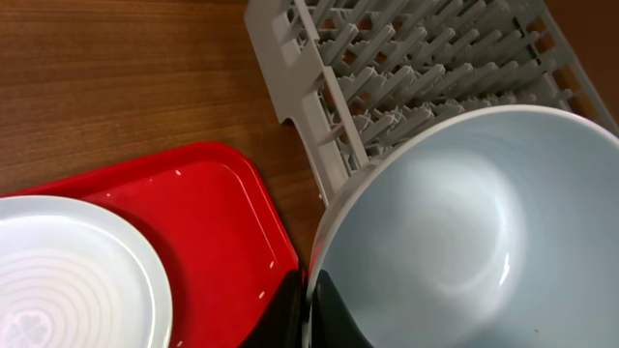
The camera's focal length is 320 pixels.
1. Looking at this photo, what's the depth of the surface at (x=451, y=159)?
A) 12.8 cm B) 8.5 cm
A
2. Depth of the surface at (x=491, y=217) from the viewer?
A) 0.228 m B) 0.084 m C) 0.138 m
C
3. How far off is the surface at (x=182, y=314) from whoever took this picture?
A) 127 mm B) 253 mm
B
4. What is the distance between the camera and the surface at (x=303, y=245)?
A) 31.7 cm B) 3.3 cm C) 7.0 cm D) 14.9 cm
A
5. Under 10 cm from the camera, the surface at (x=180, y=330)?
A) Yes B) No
B
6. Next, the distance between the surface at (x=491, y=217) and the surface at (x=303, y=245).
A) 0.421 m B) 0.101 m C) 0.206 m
C
